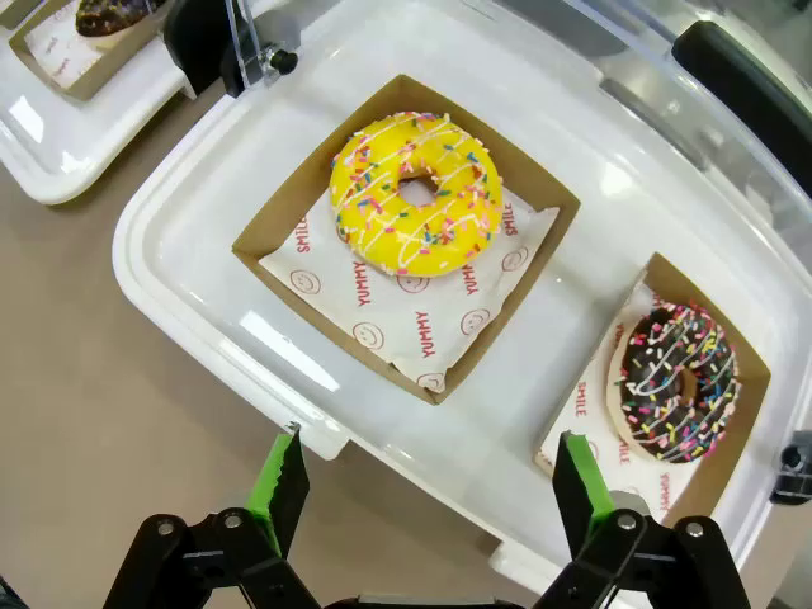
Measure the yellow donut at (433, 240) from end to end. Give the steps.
True span ≈ 9.0 cm
Opposite edges: (331, 194), (501, 194)
Span in the image = 501 − 331 = 170 px
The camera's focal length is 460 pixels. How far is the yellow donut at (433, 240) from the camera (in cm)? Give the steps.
Distance from the camera = focal length × true span / span in the image = 460 × 9.0 / 170 = 24.4 cm
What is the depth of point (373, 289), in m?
0.25
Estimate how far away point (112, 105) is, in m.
0.24
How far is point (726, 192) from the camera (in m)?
0.28
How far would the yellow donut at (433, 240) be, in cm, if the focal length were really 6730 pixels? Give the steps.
Distance from the camera = focal length × true span / span in the image = 6730 × 9.0 / 170 = 356.3 cm
